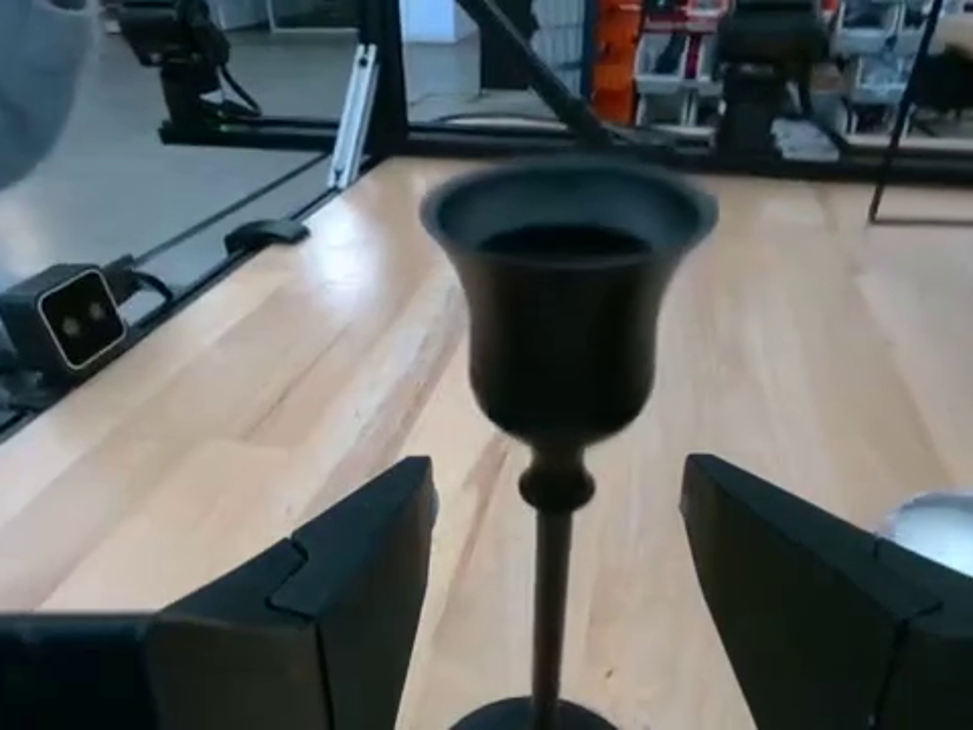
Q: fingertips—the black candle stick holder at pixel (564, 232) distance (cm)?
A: around 4.5 centimeters
